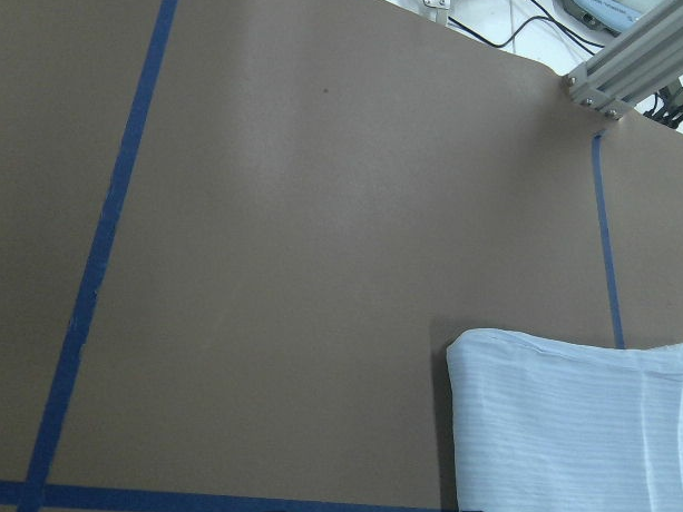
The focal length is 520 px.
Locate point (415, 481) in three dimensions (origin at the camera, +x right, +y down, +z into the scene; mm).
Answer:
(45, 138, 316)

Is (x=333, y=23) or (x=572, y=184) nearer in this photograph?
(x=333, y=23)

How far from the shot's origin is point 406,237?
14.77 inches

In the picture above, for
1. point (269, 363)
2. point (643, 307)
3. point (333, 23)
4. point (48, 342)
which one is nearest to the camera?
point (48, 342)

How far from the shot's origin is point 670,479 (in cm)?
39.9

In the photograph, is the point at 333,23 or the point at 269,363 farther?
the point at 333,23

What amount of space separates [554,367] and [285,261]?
0.698 feet

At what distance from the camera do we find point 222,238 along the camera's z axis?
0.316 m

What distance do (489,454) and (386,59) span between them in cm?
30.9

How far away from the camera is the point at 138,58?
33.3 cm

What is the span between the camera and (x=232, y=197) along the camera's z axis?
32.8cm

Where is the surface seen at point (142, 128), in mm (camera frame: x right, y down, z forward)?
(-123, -78, 318)

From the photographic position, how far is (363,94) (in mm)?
404

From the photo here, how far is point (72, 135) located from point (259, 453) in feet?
0.691

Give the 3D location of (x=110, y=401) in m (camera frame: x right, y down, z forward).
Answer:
(-0.117, 0.074, 0.262)

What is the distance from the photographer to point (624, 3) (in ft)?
2.547

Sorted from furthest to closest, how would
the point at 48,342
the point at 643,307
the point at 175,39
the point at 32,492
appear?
the point at 643,307, the point at 175,39, the point at 48,342, the point at 32,492

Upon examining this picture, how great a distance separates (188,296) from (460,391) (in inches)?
7.11

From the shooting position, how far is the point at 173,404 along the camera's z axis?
0.274 m

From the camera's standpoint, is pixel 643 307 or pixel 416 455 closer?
pixel 416 455

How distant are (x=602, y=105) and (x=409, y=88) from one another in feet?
0.702

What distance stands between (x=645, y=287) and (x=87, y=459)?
0.457 m

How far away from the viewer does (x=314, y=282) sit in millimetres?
333
